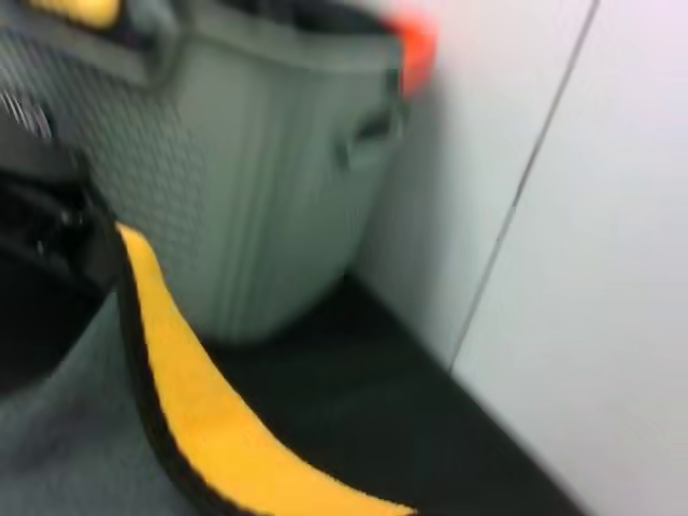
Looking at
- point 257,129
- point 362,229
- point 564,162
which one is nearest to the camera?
point 257,129

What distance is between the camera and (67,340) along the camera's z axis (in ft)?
1.275

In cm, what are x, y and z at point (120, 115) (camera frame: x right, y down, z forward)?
(-13.3, -8.3, 37.9)

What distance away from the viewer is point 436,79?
0.534 meters

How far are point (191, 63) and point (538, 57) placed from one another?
0.246 metres

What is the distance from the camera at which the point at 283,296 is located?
45.6 cm

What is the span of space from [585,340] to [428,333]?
6.01 inches

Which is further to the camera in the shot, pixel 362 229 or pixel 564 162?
pixel 362 229

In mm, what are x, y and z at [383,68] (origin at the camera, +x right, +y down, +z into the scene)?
(20, -120, 410)

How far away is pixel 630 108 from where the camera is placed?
0.410 meters

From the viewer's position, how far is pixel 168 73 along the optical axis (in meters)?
0.356

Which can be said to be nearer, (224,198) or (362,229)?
(224,198)

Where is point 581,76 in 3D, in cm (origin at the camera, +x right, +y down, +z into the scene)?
(15.2, -12.1, 43.4)

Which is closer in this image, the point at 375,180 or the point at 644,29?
the point at 644,29

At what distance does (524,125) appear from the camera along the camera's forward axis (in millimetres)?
476

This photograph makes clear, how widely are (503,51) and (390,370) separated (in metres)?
0.247

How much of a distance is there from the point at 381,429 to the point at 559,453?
16.2 centimetres

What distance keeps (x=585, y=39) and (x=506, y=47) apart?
65mm

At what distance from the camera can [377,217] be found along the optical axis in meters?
0.609

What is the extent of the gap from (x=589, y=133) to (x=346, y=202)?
6.76 inches

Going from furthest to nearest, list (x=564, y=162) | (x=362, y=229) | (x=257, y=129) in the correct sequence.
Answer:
(x=362, y=229)
(x=564, y=162)
(x=257, y=129)

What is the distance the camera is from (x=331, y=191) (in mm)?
445

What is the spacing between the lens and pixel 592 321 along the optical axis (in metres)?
0.451
